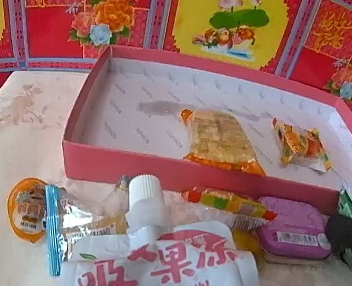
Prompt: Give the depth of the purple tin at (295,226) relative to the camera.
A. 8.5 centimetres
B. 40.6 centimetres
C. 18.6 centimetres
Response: C.

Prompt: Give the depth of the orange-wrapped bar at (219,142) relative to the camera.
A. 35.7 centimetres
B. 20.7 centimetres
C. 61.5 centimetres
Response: B.

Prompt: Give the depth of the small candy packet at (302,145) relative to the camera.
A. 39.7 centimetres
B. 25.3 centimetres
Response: B.

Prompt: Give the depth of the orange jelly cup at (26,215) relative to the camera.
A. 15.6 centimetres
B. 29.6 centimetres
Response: A.

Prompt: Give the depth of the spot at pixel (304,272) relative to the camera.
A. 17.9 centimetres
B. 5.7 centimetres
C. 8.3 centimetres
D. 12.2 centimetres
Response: A.

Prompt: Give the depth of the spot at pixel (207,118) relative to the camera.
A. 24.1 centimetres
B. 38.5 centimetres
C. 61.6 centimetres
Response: A.

